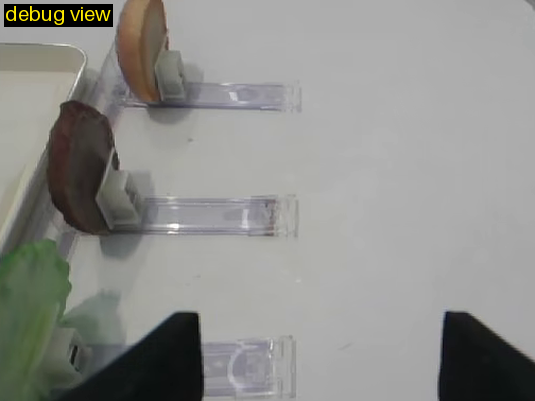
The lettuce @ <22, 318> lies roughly 21.4 cm from the fingertips.
